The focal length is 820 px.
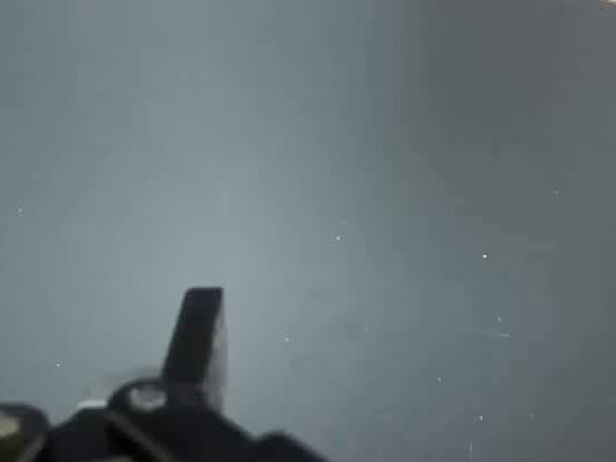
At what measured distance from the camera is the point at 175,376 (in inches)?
4.88

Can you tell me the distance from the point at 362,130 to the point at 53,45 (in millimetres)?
227

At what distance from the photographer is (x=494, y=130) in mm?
627

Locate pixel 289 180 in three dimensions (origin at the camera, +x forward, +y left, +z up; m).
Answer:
(0.619, 0.014, 0.038)

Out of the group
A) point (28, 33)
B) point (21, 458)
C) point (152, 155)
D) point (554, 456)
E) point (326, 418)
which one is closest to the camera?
point (21, 458)

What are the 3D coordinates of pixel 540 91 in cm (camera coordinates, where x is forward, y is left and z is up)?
(62.1, -17.4, 10.5)

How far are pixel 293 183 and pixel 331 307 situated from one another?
10.9 cm

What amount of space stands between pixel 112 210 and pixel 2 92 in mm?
112

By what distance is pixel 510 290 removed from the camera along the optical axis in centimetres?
67.8

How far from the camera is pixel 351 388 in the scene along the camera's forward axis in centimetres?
69.0

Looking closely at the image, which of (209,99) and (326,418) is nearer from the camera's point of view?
(209,99)

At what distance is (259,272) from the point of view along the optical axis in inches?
25.27

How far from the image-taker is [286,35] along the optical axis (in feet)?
1.906

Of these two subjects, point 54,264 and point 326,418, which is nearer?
point 54,264

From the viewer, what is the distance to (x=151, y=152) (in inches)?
23.53

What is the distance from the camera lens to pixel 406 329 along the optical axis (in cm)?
67.9

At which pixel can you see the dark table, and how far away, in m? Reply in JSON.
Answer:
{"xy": [248, 157], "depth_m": 0.609}

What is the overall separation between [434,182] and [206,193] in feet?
0.573
